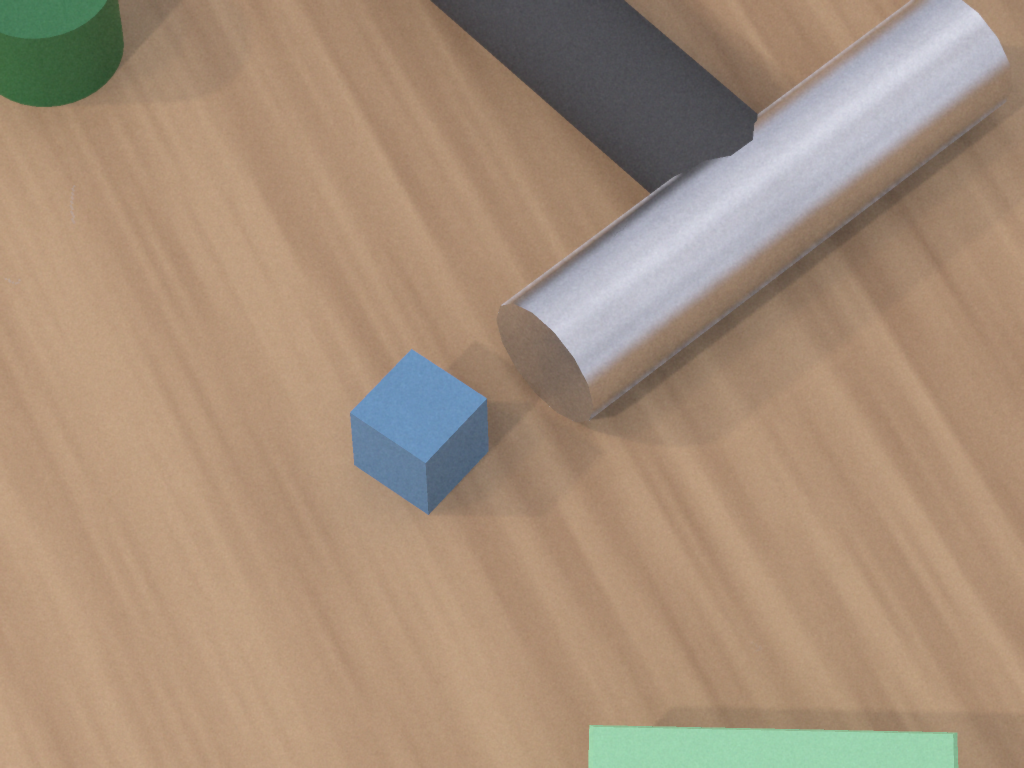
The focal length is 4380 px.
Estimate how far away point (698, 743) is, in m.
0.76
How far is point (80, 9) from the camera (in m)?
0.85
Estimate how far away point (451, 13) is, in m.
0.86
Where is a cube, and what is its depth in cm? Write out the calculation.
Position in the image: (419, 431)
Endpoints: (383, 484), (455, 378)
Size in the image = √((455 − 383)² + (484 − 378)²) = 128 px
Real size ≈ 2.5 cm
Distance from the camera = focal length × real size ÷ size in the image = 4380 × 2.5 ÷ 128 = 85.5 cm
